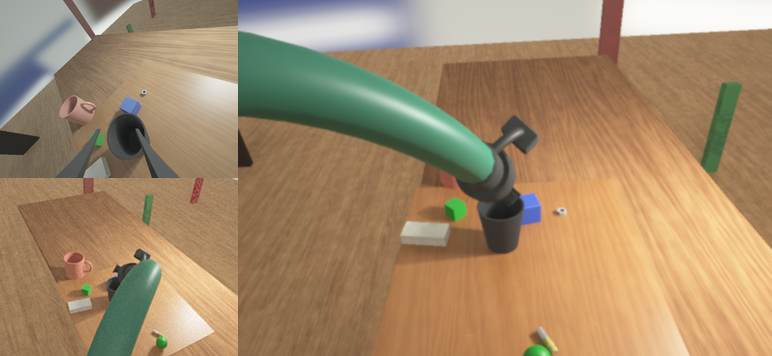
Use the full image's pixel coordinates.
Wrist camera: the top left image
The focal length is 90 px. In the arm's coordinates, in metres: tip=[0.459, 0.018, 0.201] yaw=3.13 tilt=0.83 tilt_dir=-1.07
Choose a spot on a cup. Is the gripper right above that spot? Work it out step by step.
Cup: pixel (126, 136)
Spot straight below the gripper: (141, 141)
Gap right in the picture ~ -0.036 m
Gap up in the picture ~ 0.013 m
Picture right, in the arm's axes = (cos(yaw), sin(yaw)) = (cos(3.13), sin(3.13)) = (-1.000, 0.012)
Picture up, in the arm's axes = (-sin(yaw), cos(yaw)) = (-0.012, -1.000)
Move = gap right * picture right + gap up * picture up = -0.036 * (-1.000, 0.012) + 0.013 * (-0.012, -1.000) = (0.036, -0.013) m
Goal = tip + move = (0.459, 0.018) + (0.036, -0.013) = (0.495, 0.005) m
Length of the move = sqrt(0.036**2 + (-0.013)**2) = 0.038 m
Lined up (within 0.02 m)? 0.038 >= 0.02, so no
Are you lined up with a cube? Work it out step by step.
Cube: pixel (130, 105)
Spot straight below the gripper: (141, 141)
Gap right in the picture ~ -0.009 m
Gap up in the picture ~ 0.085 m
Picture right, in the arm's axes = (cos(yaw), sin(yaw)) = (cos(3.13), sin(3.13)) = (-1.000, 0.012)
Picture up, in the arm's axes = (-sin(yaw), cos(yaw)) = (-0.012, -1.000)
Move = gap right * picture right + gap up * picture up = -0.009 * (-1.000, 0.012) + 0.085 * (-0.012, -1.000) = (0.008, -0.085) m
Goal = tip + move = (0.459, 0.018) + (0.008, -0.085) = (0.467, -0.067) m
Length of the move = sqrt(0.008**2 + (-0.085)**2) = 0.085 m
Lined up (within 0.02 m)? 0.085 >= 0.02, so no
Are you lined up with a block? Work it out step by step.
Block: pixel (99, 140)
Spot straight below the gripper: (141, 141)
Gap right in the picture ~ -0.123 m
Gap up in the picture ~ 0.010 m
Picture right, in the arm's axes = (cos(yaw), sin(yaw)) = (cos(3.13), sin(3.13)) = (-1.000, 0.012)
Picture up, in the arm's axes = (-sin(yaw), cos(yaw)) = (-0.012, -1.000)
Move = gap right * picture right + gap up * picture up = -0.123 * (-1.000, 0.012) + 0.010 * (-0.012, -1.000) = (0.123, -0.011) m
Goal = tip + move = (0.459, 0.018) + (0.123, -0.011) = (0.582, 0.007) m
Length of the move = sqrt(0.123**2 + (-0.011)**2) = 0.123 m
Lined up (within 0.02 m)? 0.123 >= 0.02, so no
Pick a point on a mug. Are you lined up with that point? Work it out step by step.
Mug: pixel (79, 111)
Spot straight below the gripper: (141, 141)
Gap right in the picture ~ -0.186 m
Gap up in the picture ~ 0.093 m
Picture right, in the arm's axes = (cos(yaw), sin(yaw)) = (cos(3.13), sin(3.13)) = (-1.000, 0.012)
Picture up, in the arm's axes = (-sin(yaw), cos(yaw)) = (-0.012, -1.000)
Move = gap right * picture right + gap up * picture up = -0.186 * (-1.000, 0.012) + 0.093 * (-0.012, -1.000) = (0.185, -0.095) m
Goal = tip + move = (0.459, 0.018) + (0.185, -0.095) = (0.644, -0.077) m
Length of the move = sqrt(0.185**2 + (-0.095)**2) = 0.208 m
Lined up (within 0.02 m)? 0.208 >= 0.02, so no
